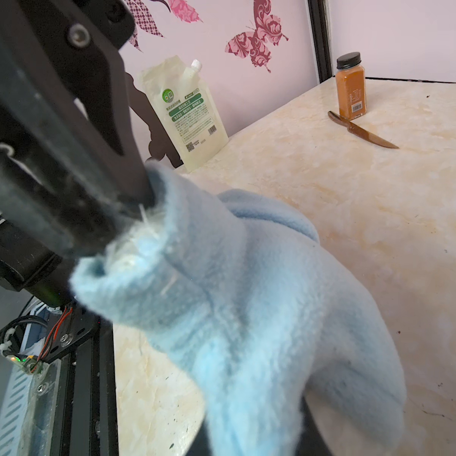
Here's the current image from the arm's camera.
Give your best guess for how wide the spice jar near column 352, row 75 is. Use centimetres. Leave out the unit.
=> 5.1
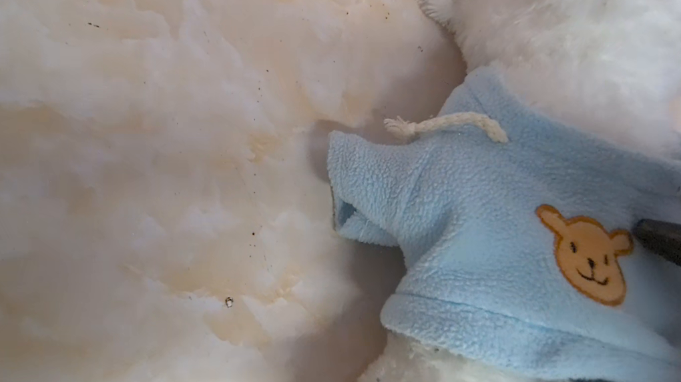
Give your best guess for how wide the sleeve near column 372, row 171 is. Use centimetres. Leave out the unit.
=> 3.3
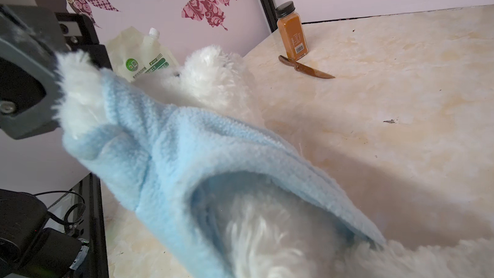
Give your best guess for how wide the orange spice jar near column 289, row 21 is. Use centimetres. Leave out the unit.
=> 5.0
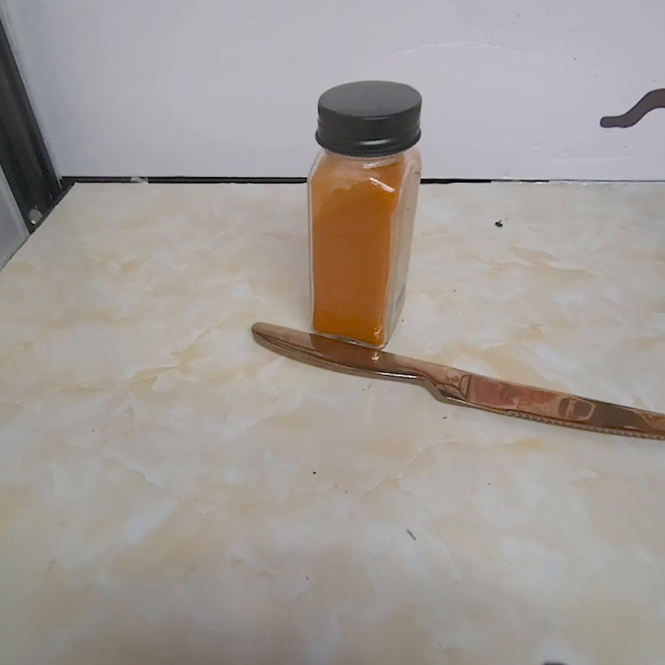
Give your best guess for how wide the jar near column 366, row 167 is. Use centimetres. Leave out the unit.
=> 4.7
